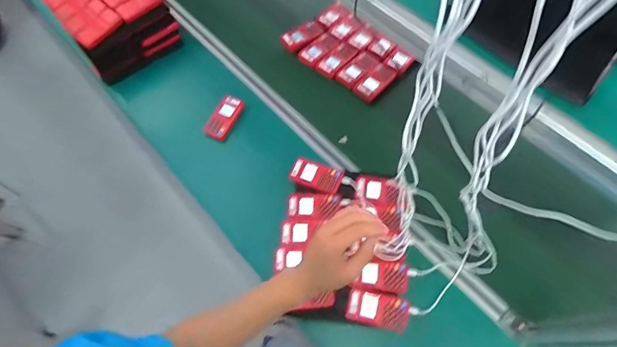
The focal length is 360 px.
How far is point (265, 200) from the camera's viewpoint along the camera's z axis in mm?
1214

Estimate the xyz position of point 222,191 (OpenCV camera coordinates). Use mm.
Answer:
(-273, 58, 1152)

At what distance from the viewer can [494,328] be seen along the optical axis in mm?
736

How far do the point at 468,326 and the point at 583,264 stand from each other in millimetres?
251

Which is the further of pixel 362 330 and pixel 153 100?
pixel 153 100

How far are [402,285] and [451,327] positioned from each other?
6.03 inches

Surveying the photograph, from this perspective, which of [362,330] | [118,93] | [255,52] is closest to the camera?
[362,330]

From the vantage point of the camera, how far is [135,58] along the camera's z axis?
1.07m

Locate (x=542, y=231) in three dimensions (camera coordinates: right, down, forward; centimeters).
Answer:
(46.1, 11.4, 70.5)

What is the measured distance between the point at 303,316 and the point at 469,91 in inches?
23.74

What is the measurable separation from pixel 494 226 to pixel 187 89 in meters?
0.89

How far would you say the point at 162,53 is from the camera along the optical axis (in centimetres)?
109.2

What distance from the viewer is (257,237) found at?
1.26 meters

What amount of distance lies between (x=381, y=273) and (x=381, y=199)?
6.85 inches

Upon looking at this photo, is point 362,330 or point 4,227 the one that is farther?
point 4,227

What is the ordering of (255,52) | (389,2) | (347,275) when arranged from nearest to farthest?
(347,275) → (389,2) → (255,52)

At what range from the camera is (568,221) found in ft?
1.49

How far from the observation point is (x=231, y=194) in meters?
1.17

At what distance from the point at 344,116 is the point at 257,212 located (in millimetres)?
434

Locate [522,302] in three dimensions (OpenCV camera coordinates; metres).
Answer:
(0.429, 0.259, 0.720)

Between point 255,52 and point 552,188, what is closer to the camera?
point 552,188

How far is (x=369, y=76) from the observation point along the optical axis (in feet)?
3.29

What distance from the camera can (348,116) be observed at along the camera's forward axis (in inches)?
42.60
